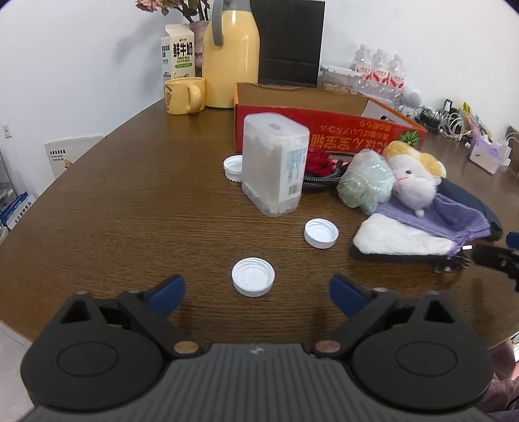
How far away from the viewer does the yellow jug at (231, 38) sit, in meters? Roughly 0.426 meters.
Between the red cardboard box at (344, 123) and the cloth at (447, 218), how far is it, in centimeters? Roughly 19.3 centimeters.
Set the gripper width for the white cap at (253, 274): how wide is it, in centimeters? Roughly 3.0 centimeters.
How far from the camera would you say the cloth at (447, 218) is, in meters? Roughly 0.208 meters.
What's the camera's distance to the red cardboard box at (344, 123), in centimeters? Roughly 31.6 centimeters.
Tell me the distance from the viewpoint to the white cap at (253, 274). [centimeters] Roughly 16.8 centimeters.
